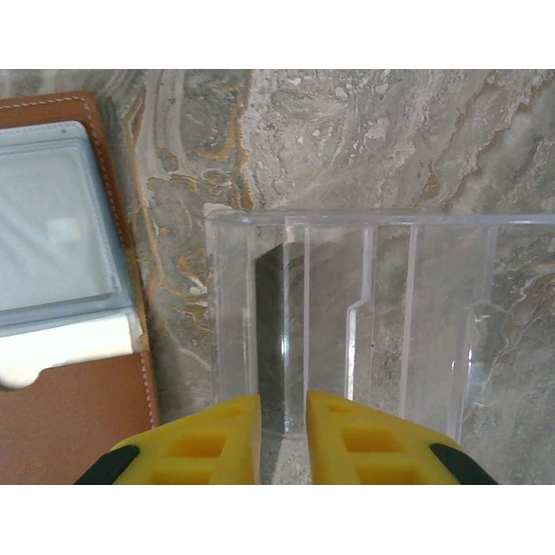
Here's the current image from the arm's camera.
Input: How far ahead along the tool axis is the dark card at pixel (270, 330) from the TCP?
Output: ~57 millimetres.
